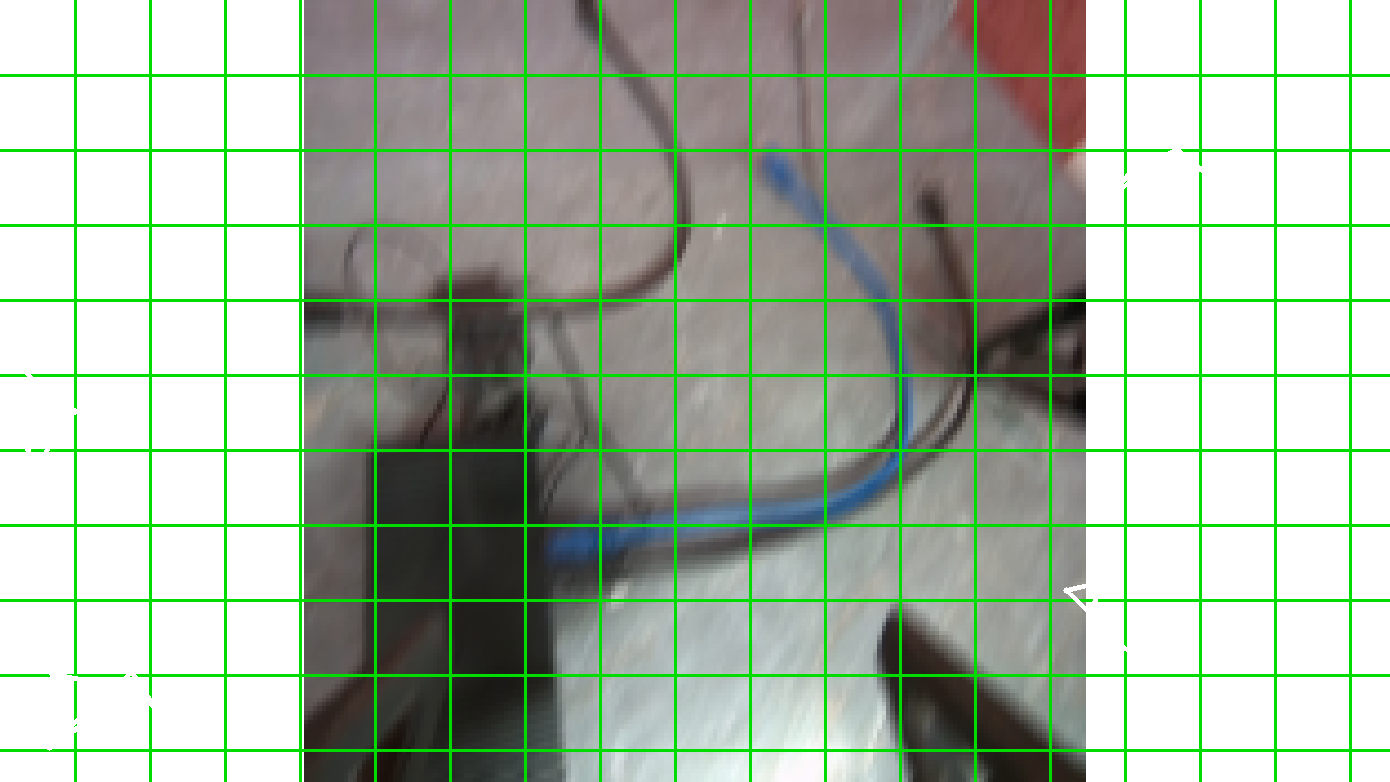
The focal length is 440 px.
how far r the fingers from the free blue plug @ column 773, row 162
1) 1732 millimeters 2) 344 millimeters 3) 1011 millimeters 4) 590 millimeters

2

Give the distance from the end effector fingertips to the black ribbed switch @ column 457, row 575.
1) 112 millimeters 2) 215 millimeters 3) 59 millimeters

1

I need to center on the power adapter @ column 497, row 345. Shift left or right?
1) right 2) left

2

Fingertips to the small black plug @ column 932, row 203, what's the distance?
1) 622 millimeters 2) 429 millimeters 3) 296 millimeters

2

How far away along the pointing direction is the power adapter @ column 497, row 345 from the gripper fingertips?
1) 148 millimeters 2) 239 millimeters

1

